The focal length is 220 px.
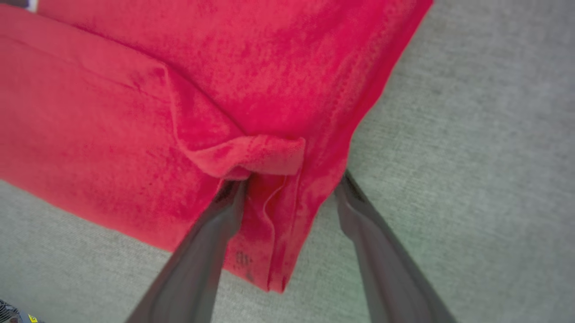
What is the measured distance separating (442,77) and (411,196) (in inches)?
1.82

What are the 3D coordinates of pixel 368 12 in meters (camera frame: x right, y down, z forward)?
(0.028, -0.050, 0.074)

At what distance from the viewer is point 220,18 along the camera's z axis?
8.1cm

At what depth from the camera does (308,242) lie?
98mm

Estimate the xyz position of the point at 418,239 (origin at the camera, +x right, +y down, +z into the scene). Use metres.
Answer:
(0.057, 0.035, 0.092)

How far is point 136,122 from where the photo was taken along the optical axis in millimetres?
91

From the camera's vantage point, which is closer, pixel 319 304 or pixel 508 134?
pixel 508 134

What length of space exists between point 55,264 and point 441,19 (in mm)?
228

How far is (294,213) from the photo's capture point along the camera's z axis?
94mm

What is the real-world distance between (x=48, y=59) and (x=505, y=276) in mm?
222

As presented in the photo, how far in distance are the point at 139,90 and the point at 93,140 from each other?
0.032 m

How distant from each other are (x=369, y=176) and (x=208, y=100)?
0.072 meters

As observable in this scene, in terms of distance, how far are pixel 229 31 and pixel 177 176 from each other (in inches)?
2.46

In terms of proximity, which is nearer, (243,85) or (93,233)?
(243,85)

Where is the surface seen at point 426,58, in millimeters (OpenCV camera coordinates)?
(51, -36, 78)

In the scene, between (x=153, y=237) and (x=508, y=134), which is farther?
(x=153, y=237)

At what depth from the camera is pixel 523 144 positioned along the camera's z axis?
0.265 feet

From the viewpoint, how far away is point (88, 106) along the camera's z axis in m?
0.091

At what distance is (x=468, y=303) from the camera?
9.7cm

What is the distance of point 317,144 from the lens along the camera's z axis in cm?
8.8

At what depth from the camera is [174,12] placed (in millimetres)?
82
